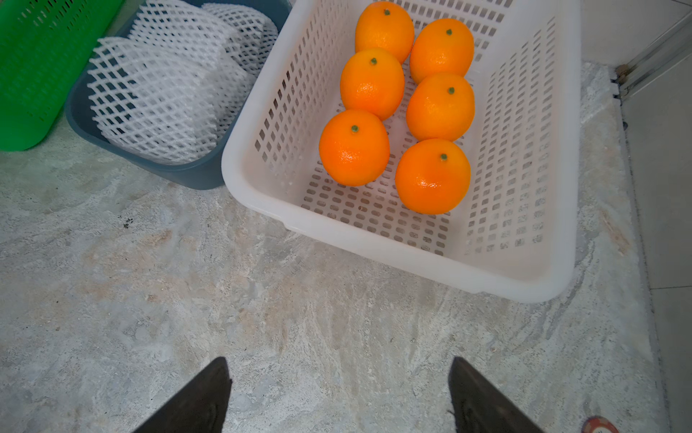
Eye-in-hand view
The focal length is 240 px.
The planar move that aligns the end effector with the white basket located at (x=373, y=240) is 0.026 meters to the right and 0.004 meters up.
Measured at the fingertips, my distance to the grey-blue bin located at (x=180, y=175) is 0.230 meters.
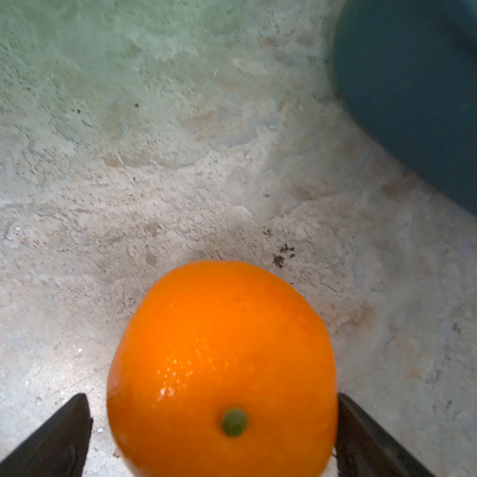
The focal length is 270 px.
The planar move that aligns the end effector with the orange is 0.003 meters to the right and 0.033 meters up.
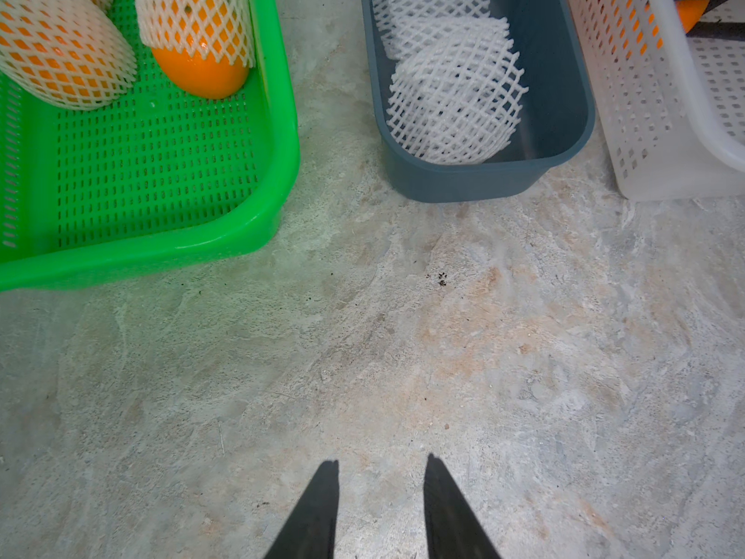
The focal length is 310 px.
The planar move that aligns the end effector with the blue bin located at (x=571, y=121) is 0.146 meters to the right and 0.088 meters up.
